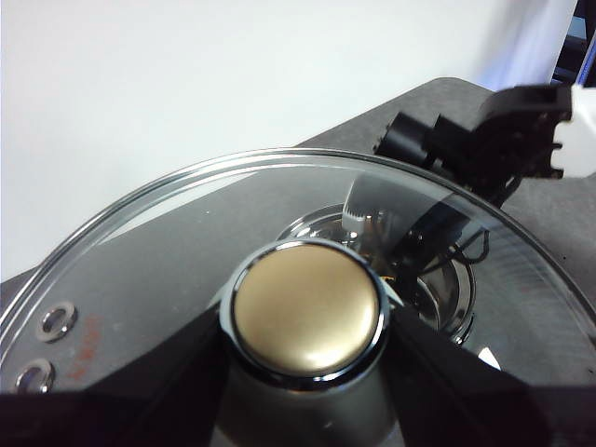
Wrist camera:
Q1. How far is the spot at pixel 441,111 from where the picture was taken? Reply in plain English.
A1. The camera is separated from the spot at pixel 441,111 by 0.996 m.

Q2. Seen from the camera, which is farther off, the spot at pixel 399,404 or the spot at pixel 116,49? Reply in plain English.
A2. Between the spot at pixel 116,49 and the spot at pixel 399,404, the one that lies farther from the camera is the spot at pixel 116,49.

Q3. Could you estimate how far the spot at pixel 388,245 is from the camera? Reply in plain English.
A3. By my estimate, the spot at pixel 388,245 is 0.232 m from the camera.

